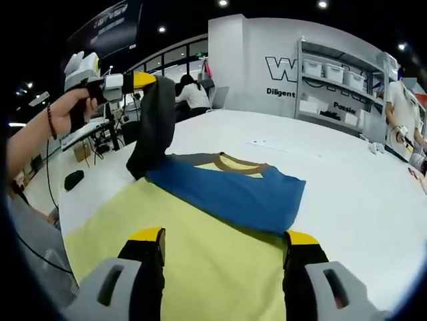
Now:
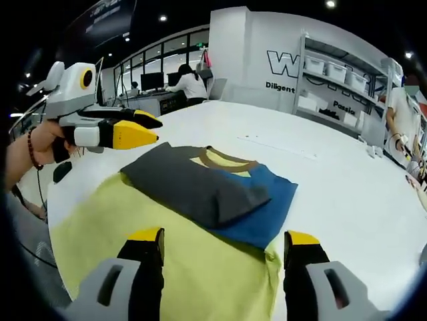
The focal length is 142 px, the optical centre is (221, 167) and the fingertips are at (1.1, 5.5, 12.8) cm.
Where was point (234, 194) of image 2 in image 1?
[250, 193]
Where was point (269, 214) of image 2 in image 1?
[283, 209]
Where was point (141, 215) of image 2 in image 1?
[162, 215]
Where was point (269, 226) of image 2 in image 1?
[284, 218]
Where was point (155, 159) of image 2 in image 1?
[171, 165]
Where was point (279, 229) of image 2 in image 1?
[293, 220]
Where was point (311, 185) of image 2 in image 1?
[318, 183]
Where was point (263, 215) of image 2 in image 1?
[278, 209]
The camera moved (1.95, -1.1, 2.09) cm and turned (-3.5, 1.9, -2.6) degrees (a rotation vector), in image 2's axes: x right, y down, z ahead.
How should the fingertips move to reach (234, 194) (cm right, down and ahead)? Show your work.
In image 1: (250, 193)
Lens distortion: small
Without the rotation = (250, 193) rotated by (3.5, -1.9, 2.6) degrees = (244, 185)
Shift in x = 244 - 234 = 10 px
Pixels from centre = 244 - 221 = 23 px
Depth = (focal length · move right - pixels from centre · move ahead) / shift = (142 · 1.95 - 23 · 2.09) / 10 = (276.9 - 48.07) / 10 = 228.83 / 10 = 22.9 cm
Right of the camera ≈ 2.2 cm
Down from the camera ≈ 4.6 cm
Offset = (right, down, depth) - fingertips = (2.2, 4.6, 22.9) - (1.1, 5.5, 12.8) = (1.1, -0.9, 10.1) cm
Between the fingers? no
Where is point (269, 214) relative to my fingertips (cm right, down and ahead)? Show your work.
In image 1: (283, 209)
Lens distortion: small
Without the rotation = (283, 209) rotated by (3.5, -1.9, 2.6) degrees = (275, 202)
Shift in y = 202 - 214 = -12 px
Pixels from centre = 202 - 167 = 35 px
Depth = (focal length · move down - pixels from centre · move ahead) / shift = (142 · (-1.1) - 35 · 2.09) / (-12) = (-156.2 - 73.15) / (-12) = -229.35 / (-12) = 19.1 cm
Right of the camera ≈ 7.1 cm
Down from the camera ≈ 6.9 cm
Offset = (right, down, depth) - fingertips = (7.1, 6.9, 19.1) - (1.1, 5.5, 12.8) = (6.0, 1.4, 6.3) cm
Between the fingers? no
